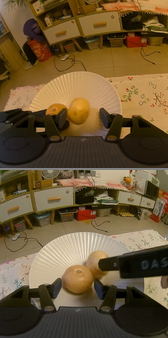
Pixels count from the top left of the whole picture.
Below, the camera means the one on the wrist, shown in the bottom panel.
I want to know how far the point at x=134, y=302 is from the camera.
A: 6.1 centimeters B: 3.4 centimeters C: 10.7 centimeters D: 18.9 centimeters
A
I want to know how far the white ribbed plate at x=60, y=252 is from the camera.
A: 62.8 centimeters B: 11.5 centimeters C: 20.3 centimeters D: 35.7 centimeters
C
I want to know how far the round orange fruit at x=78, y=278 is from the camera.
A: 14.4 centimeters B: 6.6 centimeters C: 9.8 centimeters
A
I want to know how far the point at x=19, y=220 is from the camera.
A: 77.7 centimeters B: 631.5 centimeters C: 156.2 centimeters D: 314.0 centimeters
A
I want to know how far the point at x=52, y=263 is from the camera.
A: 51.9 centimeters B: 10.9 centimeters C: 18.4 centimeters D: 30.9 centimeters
C
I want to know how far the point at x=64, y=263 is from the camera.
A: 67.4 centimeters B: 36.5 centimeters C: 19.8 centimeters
C
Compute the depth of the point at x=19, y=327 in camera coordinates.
3.2 centimeters.
